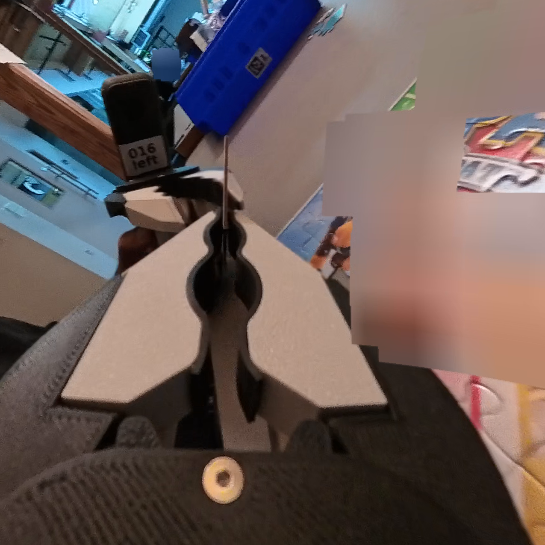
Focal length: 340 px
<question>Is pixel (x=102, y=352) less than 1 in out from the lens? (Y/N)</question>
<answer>N</answer>
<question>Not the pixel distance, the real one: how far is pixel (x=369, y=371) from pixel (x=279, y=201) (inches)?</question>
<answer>9.7 in</answer>
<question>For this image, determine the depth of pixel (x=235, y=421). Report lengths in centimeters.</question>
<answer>20.8 cm</answer>
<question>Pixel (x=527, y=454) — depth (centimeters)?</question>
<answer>11.3 cm</answer>
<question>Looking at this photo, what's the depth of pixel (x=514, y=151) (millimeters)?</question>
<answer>162 mm</answer>
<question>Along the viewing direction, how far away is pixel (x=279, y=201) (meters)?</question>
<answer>0.307 m</answer>
